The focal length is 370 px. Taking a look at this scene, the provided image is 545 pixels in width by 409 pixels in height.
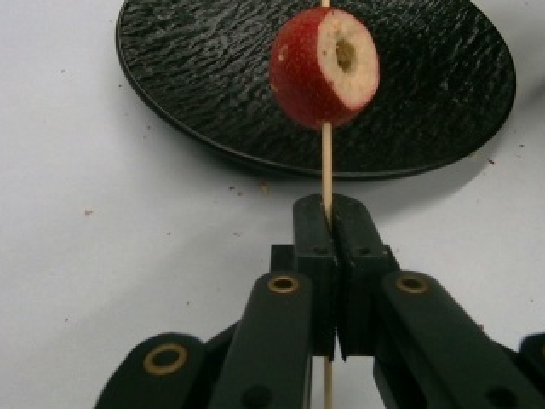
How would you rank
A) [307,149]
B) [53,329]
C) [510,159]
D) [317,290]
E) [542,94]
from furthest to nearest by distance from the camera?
[542,94] > [510,159] > [307,149] > [53,329] > [317,290]

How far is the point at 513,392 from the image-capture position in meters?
0.045

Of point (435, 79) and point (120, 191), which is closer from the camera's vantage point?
point (120, 191)

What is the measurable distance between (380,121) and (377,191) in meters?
0.035

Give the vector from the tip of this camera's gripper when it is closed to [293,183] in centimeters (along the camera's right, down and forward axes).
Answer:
(-0.5, -1.7, 5.2)

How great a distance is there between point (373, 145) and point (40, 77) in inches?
6.74

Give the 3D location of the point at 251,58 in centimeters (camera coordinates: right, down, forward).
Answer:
(-1.1, -7.7, 19.6)

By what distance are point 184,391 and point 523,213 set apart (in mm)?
170

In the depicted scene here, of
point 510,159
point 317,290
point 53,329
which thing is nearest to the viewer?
point 317,290

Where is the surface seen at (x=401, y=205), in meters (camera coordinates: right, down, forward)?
(0.057, 0.000, 0.162)

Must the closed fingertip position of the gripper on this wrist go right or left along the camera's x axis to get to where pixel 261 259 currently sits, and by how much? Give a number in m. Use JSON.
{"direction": "left", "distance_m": 0.019}

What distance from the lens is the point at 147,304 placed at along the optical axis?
0.431ft

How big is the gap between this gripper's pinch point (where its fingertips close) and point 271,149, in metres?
0.048

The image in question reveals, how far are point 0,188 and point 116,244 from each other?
5.7 centimetres

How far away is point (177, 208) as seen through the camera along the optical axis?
0.154 m

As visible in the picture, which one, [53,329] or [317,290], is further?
[53,329]

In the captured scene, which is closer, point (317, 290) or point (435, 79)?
point (317, 290)

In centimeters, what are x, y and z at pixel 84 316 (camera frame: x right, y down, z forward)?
(-6.4, 3.8, 12.8)

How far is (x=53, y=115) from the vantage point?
179 mm

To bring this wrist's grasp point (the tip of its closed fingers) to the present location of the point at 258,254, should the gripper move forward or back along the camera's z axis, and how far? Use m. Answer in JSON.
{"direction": "forward", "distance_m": 0.031}

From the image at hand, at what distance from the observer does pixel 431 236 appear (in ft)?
0.504

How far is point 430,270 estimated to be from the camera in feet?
0.475

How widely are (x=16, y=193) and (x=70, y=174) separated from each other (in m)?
0.021

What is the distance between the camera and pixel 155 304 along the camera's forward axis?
0.132 metres

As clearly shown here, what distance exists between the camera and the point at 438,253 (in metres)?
0.149

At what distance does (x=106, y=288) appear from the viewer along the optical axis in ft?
0.438
